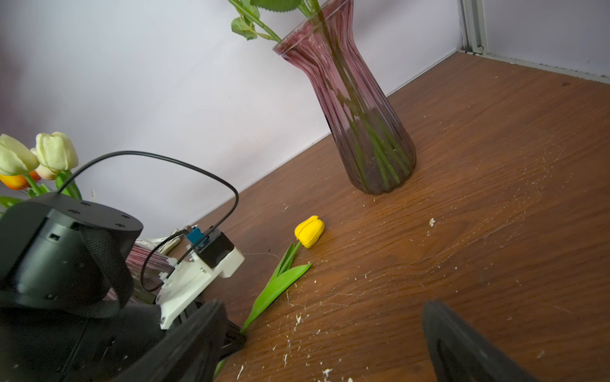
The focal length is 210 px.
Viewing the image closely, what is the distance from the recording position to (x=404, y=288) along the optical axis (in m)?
0.21

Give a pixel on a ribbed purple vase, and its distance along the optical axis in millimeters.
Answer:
(359, 116), 252 millimeters

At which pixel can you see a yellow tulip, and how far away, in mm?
(309, 231), 320 mm

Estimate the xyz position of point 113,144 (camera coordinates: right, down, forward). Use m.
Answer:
(-0.560, -0.122, 0.596)

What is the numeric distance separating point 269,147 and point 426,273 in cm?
50.3

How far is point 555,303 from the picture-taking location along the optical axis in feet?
0.49

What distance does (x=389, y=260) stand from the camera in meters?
0.24

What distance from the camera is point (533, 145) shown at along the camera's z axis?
0.774ft

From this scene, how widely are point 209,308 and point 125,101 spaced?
66.1 cm

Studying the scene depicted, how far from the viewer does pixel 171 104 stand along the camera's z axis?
0.54 metres

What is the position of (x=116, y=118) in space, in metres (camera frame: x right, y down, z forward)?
(-0.514, -0.177, 0.553)

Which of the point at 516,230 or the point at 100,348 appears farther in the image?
the point at 516,230

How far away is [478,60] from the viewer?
0.40 meters

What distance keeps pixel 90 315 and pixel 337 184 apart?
13.13 inches

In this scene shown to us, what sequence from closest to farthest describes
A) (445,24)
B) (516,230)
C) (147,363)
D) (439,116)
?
(147,363)
(516,230)
(439,116)
(445,24)

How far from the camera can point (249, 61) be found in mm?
486

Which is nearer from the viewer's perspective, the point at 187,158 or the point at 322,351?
the point at 322,351

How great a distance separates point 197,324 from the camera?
0.274ft

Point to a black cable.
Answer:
[185,165]

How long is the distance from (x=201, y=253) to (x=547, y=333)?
0.29 m
